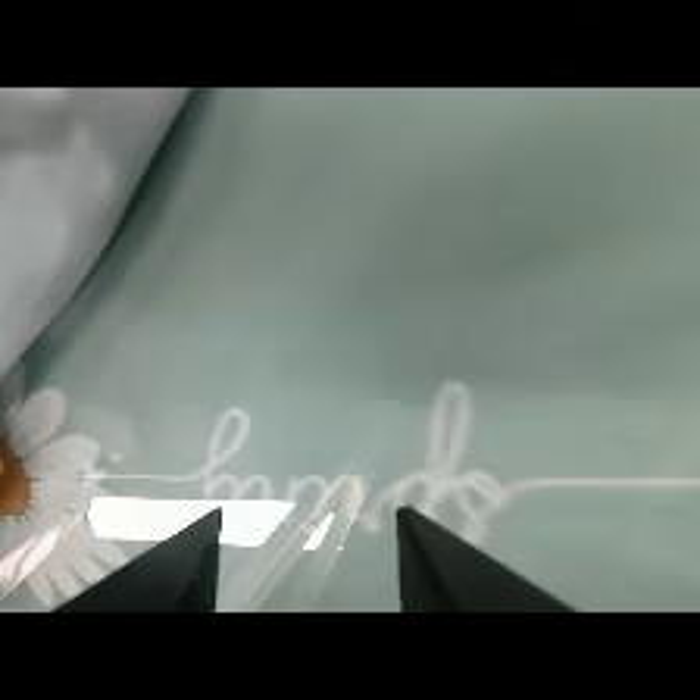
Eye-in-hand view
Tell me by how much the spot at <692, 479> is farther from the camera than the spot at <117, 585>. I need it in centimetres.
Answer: about 3 centimeters
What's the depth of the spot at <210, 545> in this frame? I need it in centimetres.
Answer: about 17 centimeters
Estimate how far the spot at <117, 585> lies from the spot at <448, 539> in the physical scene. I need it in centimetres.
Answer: about 8 centimeters
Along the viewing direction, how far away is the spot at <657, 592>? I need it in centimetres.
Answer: about 19 centimeters
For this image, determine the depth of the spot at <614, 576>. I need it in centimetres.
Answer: about 19 centimeters
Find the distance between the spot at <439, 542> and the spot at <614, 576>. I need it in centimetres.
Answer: about 6 centimeters
